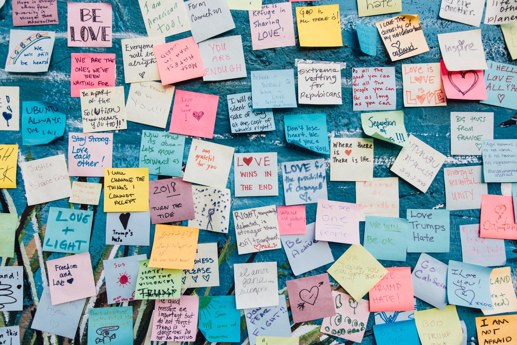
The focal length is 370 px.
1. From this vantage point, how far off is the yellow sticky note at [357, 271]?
about 67.0 centimeters
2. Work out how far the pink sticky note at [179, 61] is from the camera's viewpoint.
about 63.8 centimeters
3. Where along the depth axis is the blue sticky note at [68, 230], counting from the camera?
about 64.4 centimeters
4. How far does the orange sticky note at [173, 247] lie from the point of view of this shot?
about 64.8 centimeters
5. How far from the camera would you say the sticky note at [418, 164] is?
about 67.0 centimeters
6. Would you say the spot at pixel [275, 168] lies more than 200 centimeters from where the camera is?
no
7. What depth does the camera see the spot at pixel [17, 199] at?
about 64.3 centimeters
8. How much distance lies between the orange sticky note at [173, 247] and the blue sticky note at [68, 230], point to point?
about 18.5 centimeters
